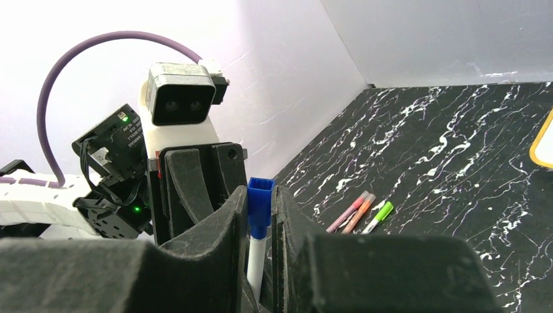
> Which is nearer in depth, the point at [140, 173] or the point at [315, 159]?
the point at [140, 173]
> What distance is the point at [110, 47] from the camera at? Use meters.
0.659 m
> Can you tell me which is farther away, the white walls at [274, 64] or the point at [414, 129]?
the white walls at [274, 64]
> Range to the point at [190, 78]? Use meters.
0.193 m
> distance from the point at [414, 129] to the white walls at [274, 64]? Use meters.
0.425 m
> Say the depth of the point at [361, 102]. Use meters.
0.864 m
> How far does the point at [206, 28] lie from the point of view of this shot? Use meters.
0.733 m
